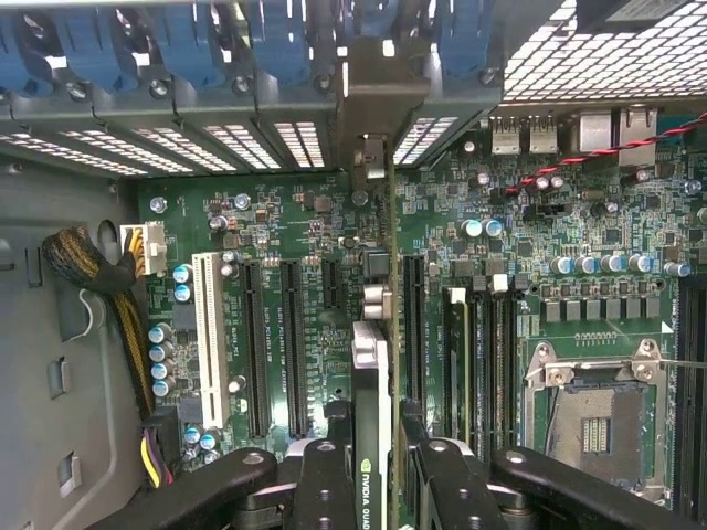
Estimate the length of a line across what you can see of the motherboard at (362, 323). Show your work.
True size: about 27.3 cm
Edge pixels: (150, 323), (678, 323)
Size in the image = 678 - 150 = 528 px
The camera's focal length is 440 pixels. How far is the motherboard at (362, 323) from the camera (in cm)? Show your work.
Depth = focal length * true size / size in the image = 440 * 27.3 / 528 = 22.8 cm
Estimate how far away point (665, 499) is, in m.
0.231
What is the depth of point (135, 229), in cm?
19.2
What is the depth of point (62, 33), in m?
0.092
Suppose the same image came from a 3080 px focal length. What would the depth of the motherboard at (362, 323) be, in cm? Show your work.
Depth = focal length * true size / size in the image = 3080 * 27.3 / 528 = 159.2 cm
